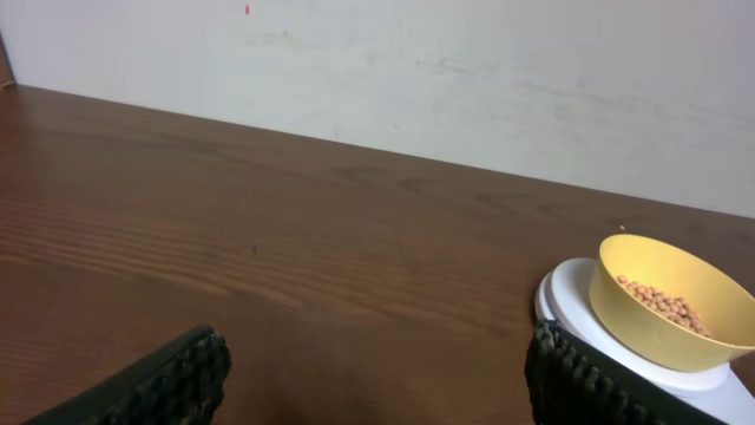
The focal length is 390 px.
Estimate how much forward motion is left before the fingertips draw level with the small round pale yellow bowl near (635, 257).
220 mm
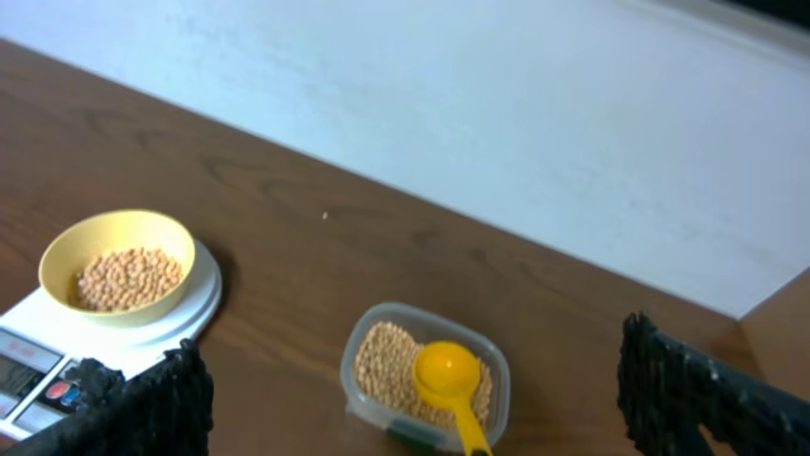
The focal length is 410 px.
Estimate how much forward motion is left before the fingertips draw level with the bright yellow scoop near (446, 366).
233 mm
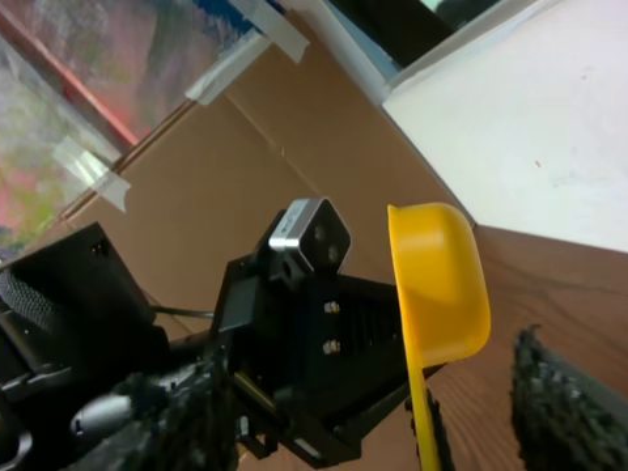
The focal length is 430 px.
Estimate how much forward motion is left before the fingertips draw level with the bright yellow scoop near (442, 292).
48 mm
